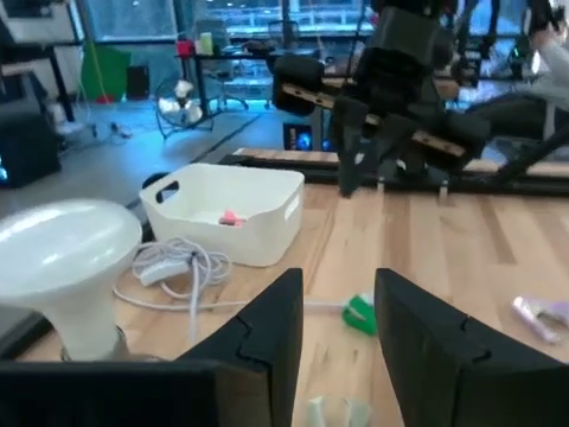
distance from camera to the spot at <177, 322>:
1.3 ft
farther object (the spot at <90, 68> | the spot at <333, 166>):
The spot at <90, 68>
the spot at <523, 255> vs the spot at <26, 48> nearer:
The spot at <523, 255>
